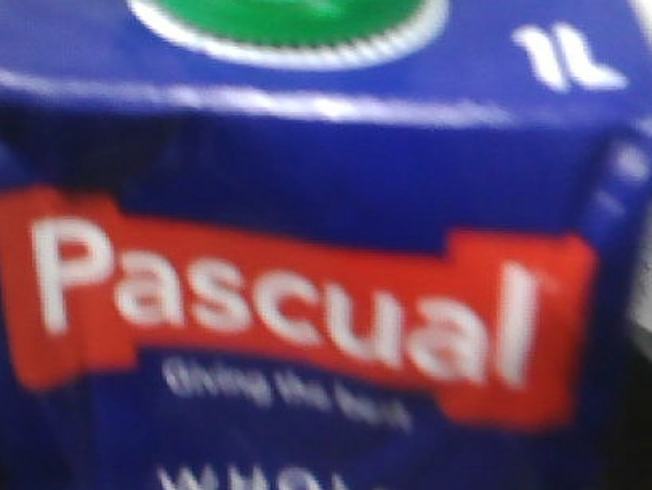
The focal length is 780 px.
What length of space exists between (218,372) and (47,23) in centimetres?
3.7

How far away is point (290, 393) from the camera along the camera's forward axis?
7.9 centimetres

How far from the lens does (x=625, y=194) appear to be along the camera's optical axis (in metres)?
0.068

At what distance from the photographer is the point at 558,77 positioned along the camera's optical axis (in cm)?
6.9

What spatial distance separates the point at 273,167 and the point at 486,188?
19 mm

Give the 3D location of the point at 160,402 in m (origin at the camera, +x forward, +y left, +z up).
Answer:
(0.082, 0.017, -0.016)

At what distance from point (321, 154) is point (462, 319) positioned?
20 millimetres

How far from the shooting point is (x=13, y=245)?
0.242ft

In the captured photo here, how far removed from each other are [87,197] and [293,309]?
2.2 centimetres

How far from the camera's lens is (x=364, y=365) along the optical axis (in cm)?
7.7

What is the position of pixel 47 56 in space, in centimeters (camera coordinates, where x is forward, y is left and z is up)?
(6.7, 2.4, 1.6)

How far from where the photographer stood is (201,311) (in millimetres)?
77

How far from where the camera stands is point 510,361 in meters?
0.074

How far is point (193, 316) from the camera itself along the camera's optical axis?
78 millimetres

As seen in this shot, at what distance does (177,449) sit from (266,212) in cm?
2.9

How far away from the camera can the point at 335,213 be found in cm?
7.0

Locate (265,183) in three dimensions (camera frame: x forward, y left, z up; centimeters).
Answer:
(6.9, 0.5, 0.5)
